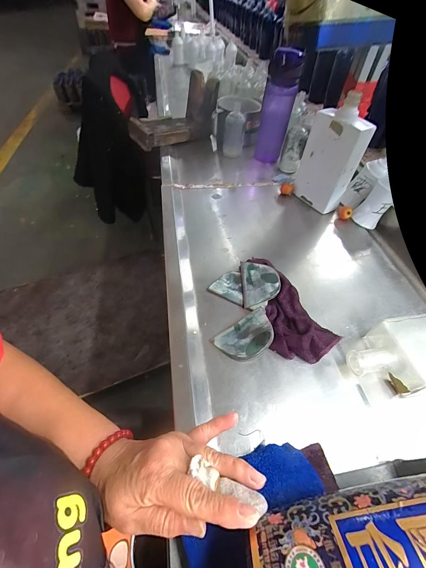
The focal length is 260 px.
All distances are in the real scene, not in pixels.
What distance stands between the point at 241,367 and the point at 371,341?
20.1 centimetres

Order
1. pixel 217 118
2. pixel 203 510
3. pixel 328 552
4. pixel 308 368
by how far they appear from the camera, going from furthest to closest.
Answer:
1. pixel 217 118
2. pixel 308 368
3. pixel 203 510
4. pixel 328 552

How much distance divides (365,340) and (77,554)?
39.1 cm

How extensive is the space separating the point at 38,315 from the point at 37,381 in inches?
38.11

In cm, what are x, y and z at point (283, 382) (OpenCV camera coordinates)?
(9.1, 12.6, 32.7)

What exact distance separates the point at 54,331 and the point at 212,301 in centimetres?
90.5

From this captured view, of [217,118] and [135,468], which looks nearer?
[135,468]

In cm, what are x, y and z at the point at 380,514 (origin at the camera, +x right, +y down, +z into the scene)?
(10.5, 14.4, 16.0)

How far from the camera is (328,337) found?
371 mm

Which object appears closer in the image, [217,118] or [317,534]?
[317,534]

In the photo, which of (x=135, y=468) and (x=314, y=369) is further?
(x=314, y=369)

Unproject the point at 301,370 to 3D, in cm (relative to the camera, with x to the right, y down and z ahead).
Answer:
(11.6, 11.4, 33.7)

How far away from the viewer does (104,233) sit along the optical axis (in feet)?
4.89

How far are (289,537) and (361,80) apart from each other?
26.50 inches

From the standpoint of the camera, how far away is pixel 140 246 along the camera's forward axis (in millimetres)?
1535

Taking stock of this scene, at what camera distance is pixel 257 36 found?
160.9 cm

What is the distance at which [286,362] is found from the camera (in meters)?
0.34

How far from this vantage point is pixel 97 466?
0.23 meters

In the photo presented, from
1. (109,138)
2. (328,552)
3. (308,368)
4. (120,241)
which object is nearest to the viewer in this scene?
(328,552)

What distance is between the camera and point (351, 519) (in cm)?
16.2

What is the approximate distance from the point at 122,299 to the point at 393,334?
994 millimetres

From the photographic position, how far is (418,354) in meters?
0.32

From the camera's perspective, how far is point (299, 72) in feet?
1.94
